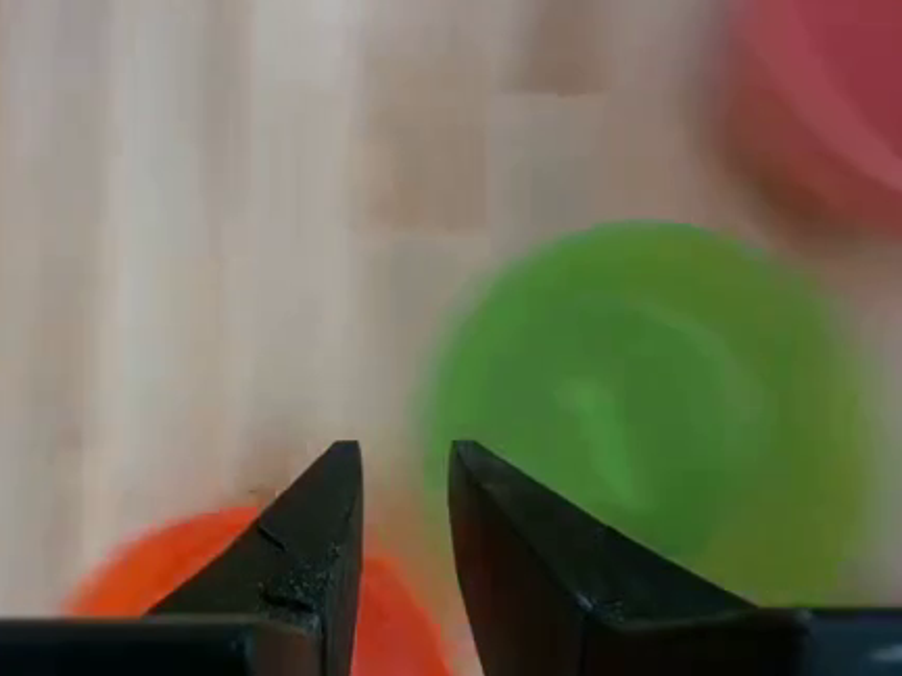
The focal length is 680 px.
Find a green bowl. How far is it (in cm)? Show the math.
Pixel: (639, 409)
Edges: (462, 318), (871, 463)
Apparent span = √((871 − 462)² + (463 − 318)²) = 434 px
True span ≈ 13.5 cm
Depth = focal length × true span ÷ apparent span = 680 × 13.5 ÷ 434 = 21.2 cm
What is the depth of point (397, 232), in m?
0.23
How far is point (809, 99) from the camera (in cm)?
22.2
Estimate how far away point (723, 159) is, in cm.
22.4
